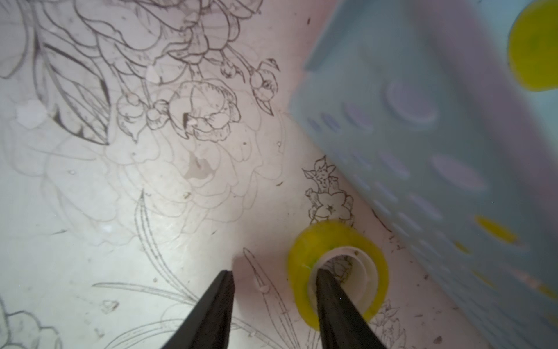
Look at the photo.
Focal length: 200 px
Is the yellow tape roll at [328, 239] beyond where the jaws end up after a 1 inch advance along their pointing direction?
No.
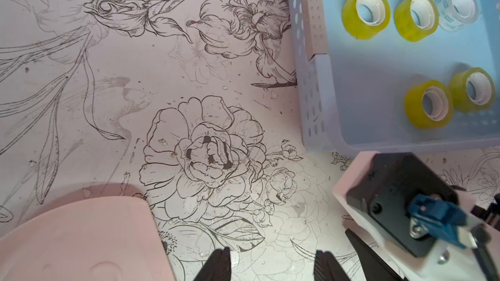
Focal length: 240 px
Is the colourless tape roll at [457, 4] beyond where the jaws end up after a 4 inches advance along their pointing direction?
Yes.
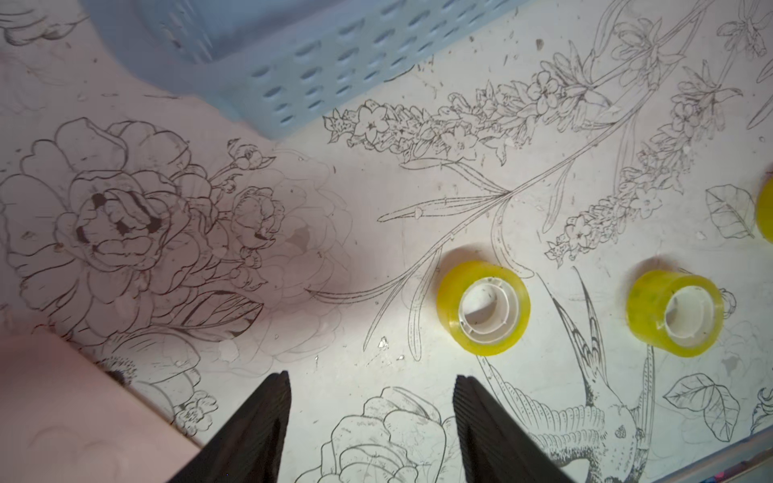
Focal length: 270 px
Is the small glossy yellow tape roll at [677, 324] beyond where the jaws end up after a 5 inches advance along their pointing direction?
No.
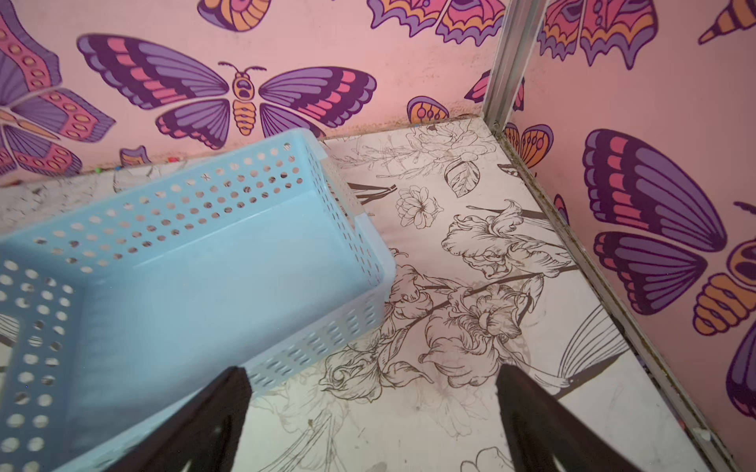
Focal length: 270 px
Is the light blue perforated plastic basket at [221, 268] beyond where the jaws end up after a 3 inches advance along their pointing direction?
Yes.
